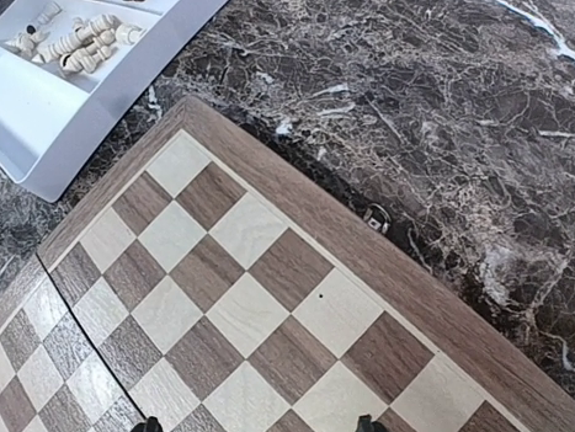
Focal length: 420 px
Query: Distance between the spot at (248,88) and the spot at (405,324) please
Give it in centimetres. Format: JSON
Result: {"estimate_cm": 18.6}
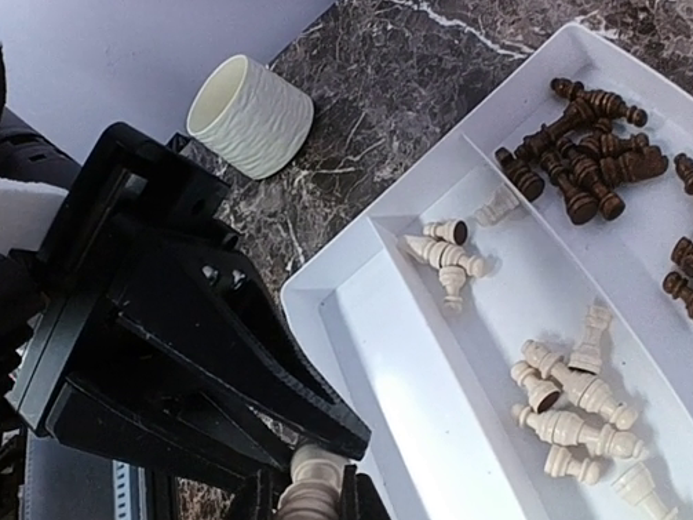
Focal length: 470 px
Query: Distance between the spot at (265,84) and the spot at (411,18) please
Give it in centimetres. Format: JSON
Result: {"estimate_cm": 15.3}
